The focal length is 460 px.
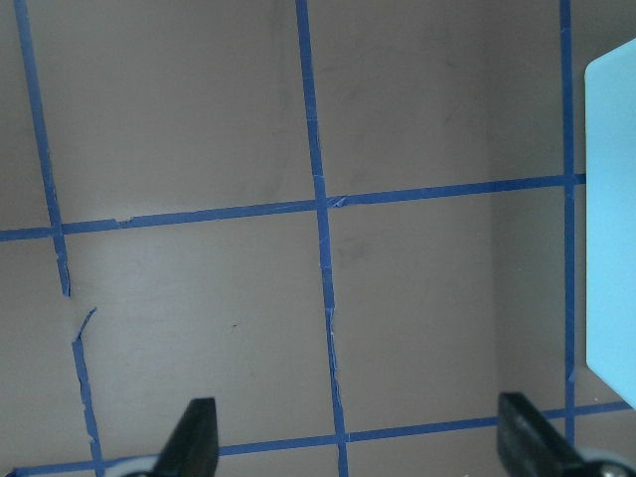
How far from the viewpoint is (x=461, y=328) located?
45.9 cm

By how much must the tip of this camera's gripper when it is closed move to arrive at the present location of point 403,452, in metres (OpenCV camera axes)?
(0.073, 0.167, 0.319)

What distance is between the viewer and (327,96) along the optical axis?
0.418 m

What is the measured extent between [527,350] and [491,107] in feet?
0.801

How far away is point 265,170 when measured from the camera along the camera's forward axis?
42.6 centimetres

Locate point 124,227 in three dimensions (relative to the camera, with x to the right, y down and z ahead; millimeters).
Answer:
(-186, -8, 429)

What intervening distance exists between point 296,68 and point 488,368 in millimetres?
349

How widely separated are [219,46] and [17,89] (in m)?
0.184

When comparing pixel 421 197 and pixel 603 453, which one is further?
pixel 603 453

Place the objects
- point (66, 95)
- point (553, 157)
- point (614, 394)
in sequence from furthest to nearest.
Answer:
point (614, 394), point (553, 157), point (66, 95)

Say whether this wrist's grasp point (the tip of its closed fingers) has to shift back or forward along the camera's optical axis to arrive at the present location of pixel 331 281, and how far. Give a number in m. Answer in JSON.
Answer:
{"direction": "forward", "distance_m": 0.286}

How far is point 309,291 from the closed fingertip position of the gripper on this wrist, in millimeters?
288

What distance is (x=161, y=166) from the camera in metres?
0.422

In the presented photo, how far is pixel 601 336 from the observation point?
0.439 metres

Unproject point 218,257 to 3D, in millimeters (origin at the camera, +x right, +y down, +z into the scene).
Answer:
(-101, 21, 438)

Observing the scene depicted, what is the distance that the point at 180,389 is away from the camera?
1.499 ft

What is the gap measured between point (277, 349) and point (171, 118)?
0.788 feet

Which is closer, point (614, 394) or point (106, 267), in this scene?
point (106, 267)

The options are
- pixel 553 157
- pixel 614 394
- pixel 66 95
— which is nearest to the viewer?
pixel 66 95

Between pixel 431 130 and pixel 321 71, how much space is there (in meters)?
0.115

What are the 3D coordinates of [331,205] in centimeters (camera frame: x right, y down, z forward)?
(0.7, -2.9, 43.4)

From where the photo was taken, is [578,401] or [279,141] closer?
[279,141]

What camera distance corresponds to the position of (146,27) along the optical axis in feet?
1.319

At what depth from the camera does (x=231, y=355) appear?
0.454m

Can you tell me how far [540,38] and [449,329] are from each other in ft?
0.940

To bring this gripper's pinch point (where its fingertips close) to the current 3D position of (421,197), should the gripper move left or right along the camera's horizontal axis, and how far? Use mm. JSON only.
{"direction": "right", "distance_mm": 82}

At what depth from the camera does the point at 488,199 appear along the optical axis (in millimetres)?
439
